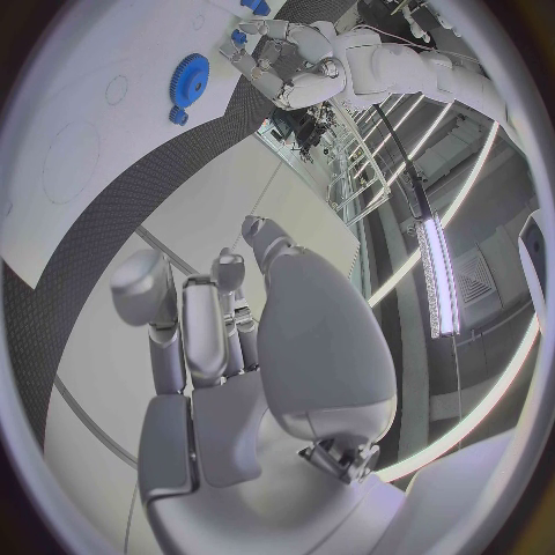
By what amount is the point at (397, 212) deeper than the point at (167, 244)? 1.29m
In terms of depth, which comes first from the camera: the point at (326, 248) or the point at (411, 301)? the point at (326, 248)
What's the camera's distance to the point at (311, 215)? 1.13m
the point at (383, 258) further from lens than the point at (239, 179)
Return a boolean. true
